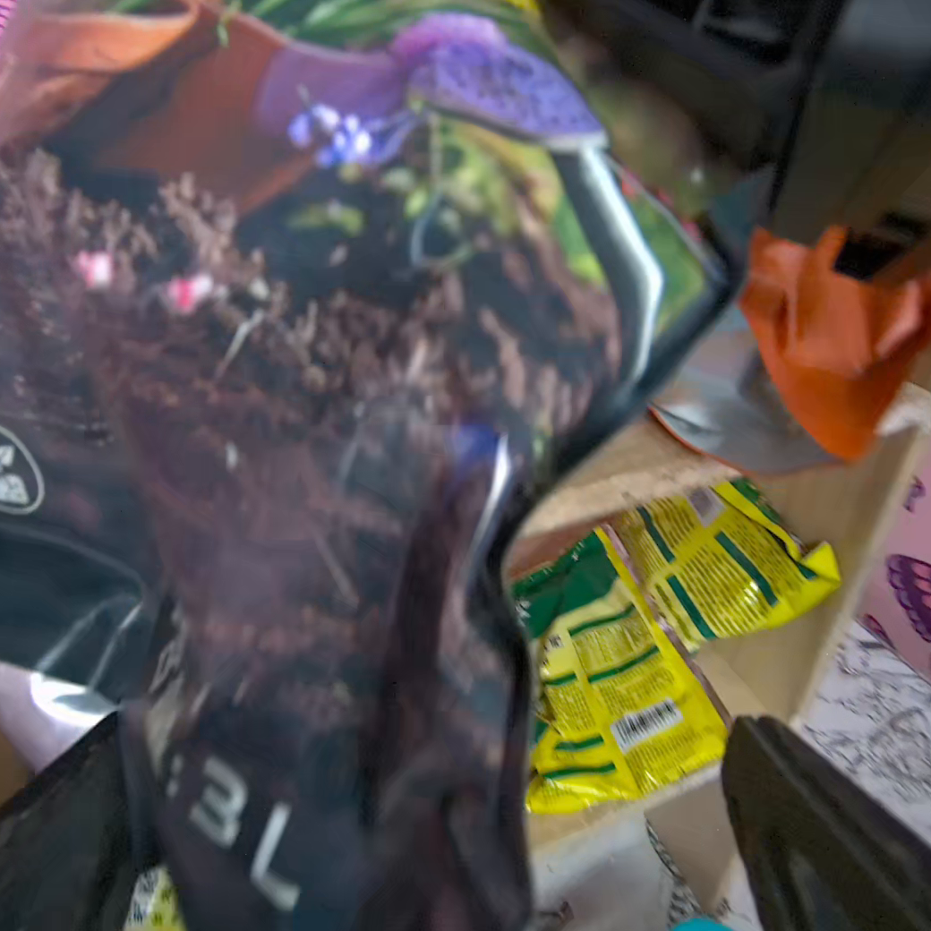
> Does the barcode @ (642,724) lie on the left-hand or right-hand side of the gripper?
Confirmed: right.
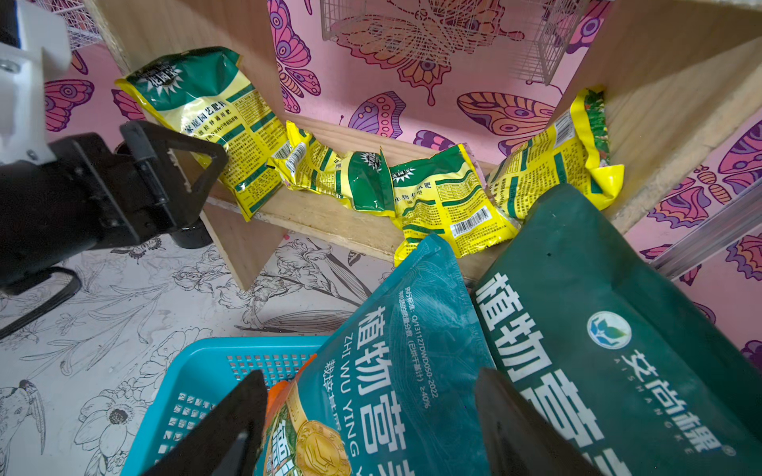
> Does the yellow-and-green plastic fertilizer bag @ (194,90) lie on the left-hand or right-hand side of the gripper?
Confirmed: left.
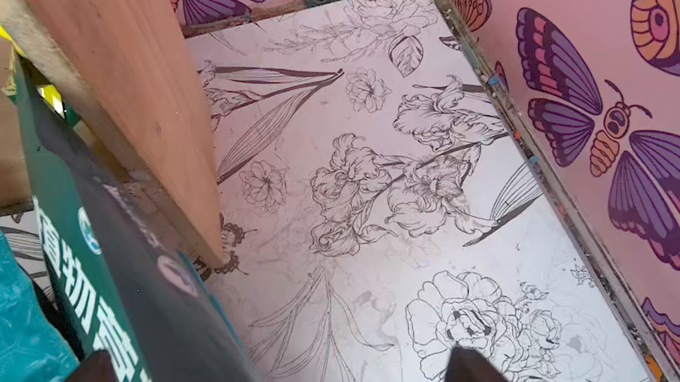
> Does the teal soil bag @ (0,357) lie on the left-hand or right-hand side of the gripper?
Confirmed: left.
